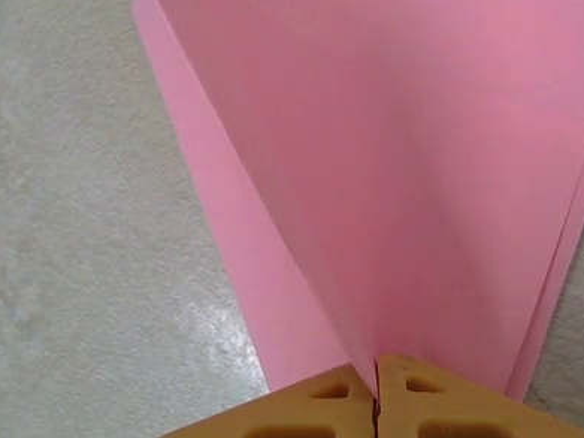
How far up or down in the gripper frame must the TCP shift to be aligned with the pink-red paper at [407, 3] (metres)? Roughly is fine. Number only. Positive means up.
0.05
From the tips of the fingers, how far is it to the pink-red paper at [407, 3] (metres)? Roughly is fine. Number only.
0.06
